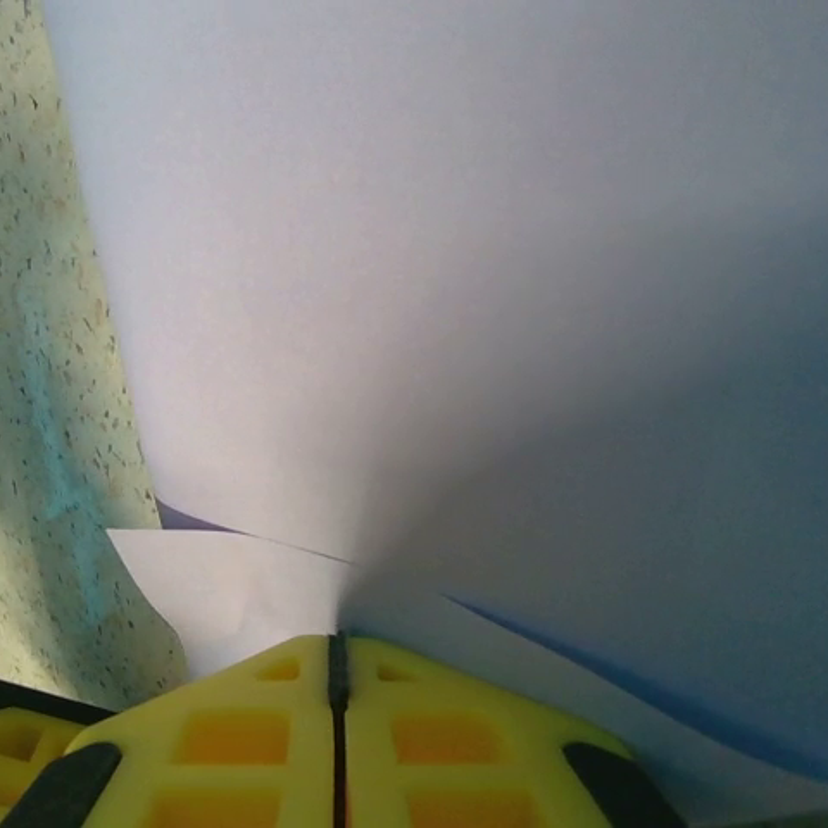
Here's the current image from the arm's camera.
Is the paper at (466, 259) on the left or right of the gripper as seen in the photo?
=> right
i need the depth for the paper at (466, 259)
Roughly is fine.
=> approximately 7 cm
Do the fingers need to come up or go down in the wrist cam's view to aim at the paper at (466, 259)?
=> up
